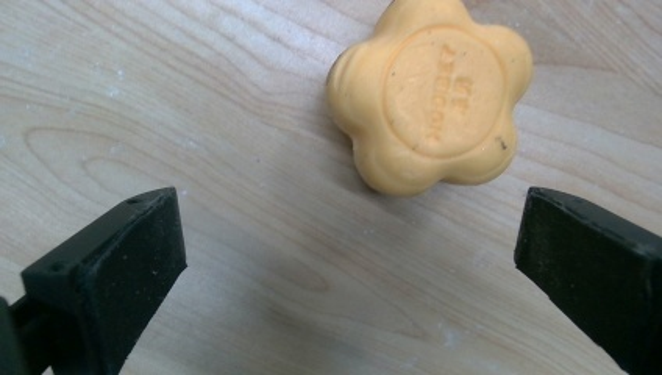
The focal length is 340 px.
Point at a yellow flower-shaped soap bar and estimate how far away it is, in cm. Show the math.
Pixel: (427, 85)
Endpoints: (328, 97), (519, 97)
Size in pixels = 519 - 328 = 191 px
Actual size ≈ 6.0 cm
Depth = focal length * actual size / size in pixels = 340 * 6.0 / 191 = 10.7 cm
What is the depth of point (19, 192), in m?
0.12
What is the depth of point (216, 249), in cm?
13.3
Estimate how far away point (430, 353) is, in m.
0.15
